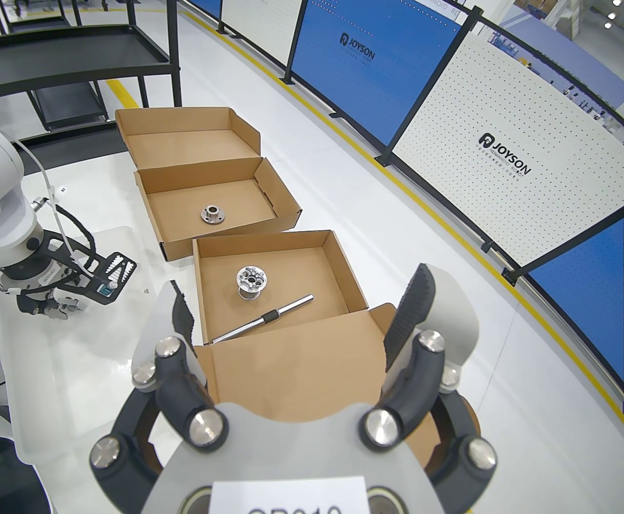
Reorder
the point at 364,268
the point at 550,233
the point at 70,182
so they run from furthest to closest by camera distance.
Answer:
the point at 550,233 > the point at 364,268 > the point at 70,182

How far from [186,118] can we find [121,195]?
0.303 m

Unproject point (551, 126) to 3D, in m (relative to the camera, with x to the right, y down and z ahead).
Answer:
(1.385, -0.698, 1.215)

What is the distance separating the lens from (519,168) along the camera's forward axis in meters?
1.385

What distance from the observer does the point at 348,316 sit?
44.8cm

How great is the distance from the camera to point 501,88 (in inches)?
51.81

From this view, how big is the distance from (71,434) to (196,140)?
67.6cm

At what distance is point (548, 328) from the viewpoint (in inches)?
56.03

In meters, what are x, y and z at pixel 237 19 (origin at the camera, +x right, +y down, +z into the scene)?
(-0.691, -2.392, 2.317)

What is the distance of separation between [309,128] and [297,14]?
1.156m

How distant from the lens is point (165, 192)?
0.551 m

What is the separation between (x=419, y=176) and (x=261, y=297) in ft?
5.751

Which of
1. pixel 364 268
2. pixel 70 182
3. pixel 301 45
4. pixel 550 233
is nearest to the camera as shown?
pixel 70 182

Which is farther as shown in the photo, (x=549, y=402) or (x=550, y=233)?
(x=550, y=233)

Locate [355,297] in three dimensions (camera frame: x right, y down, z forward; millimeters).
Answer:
(107, 100, 506)

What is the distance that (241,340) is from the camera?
36.7cm

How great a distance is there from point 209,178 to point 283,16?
7.795 feet

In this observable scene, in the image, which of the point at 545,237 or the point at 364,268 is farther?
the point at 545,237

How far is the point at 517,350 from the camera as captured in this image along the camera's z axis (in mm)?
1248

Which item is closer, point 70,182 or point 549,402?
point 70,182

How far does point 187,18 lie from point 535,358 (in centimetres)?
409.2

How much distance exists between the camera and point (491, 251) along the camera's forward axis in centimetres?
164.8

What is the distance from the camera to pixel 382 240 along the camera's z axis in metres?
1.284
